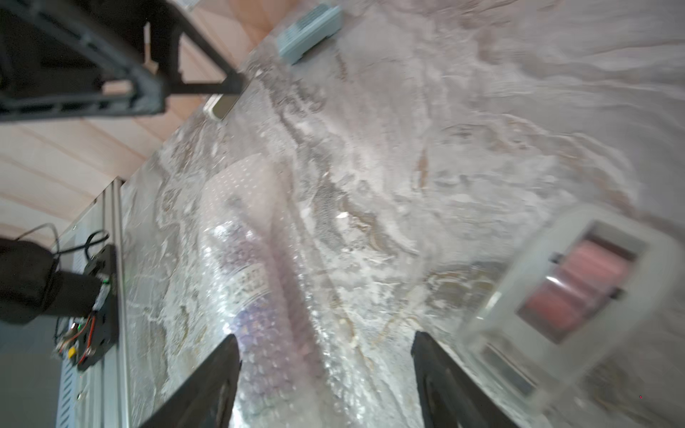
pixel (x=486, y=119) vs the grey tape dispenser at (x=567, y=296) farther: pixel (x=486, y=119)
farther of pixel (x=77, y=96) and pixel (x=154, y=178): pixel (x=154, y=178)
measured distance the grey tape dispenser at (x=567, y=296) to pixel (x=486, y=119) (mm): 171
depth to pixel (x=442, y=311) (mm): 192
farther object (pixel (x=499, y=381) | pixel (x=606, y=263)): pixel (x=499, y=381)
